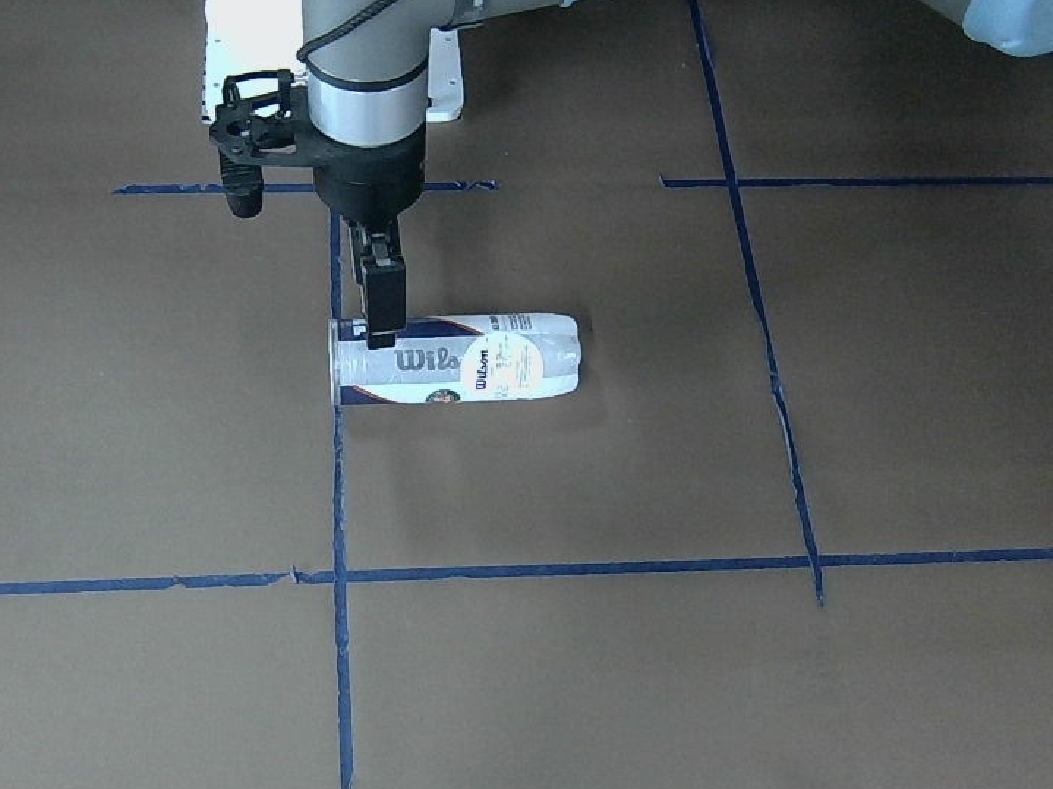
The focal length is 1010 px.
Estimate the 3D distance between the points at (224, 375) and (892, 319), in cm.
63.1
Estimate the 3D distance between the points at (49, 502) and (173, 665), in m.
0.18
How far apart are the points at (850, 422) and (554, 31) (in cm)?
52.3
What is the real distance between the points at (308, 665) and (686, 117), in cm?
68.6
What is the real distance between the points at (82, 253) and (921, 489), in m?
0.79
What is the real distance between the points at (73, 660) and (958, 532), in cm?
75.1
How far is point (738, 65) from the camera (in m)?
1.08
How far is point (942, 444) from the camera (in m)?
0.91
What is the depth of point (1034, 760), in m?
0.80
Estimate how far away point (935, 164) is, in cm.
104.6
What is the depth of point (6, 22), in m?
1.06
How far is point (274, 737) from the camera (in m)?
0.78
